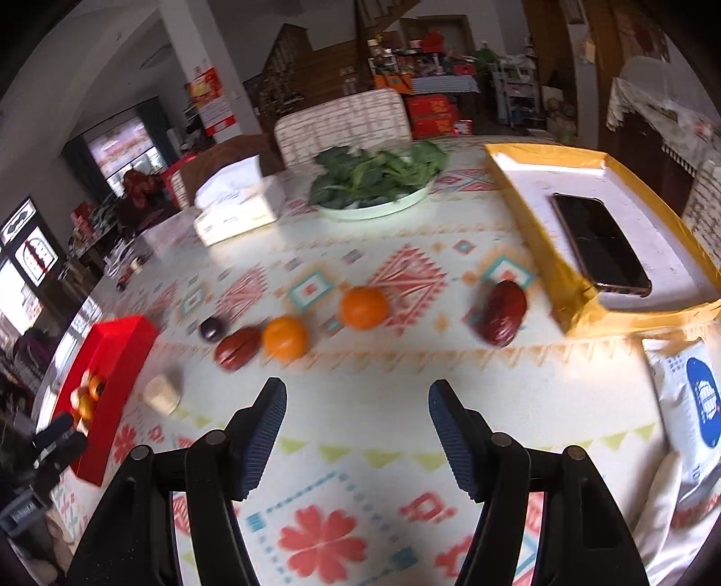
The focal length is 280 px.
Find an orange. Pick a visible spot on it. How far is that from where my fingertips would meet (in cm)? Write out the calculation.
Where the fingertips would meet: at (358, 387), depth ≈ 12.9 cm
Orange: at (364, 306), depth ≈ 19.3 cm
Ahead = object depth - fingertip depth = 19.3 - 12.9 = 6.4 cm
Right of the fingertips ≈ 0.5 cm
Down from the fingertips ≈ -4.0 cm
Distance = √(ahead² + right² + down²) = √(6.4² + 0.5² + (-4.0)²) = 7.6 cm
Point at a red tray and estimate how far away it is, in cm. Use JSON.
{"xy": [131, 345], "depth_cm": 26.0}
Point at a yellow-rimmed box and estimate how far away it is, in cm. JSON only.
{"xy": [581, 316], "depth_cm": 13.1}
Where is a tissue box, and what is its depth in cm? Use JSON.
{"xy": [253, 206], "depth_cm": 36.9}
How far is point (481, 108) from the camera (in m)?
2.640
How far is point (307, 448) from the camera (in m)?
0.162
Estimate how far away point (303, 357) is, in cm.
21.3
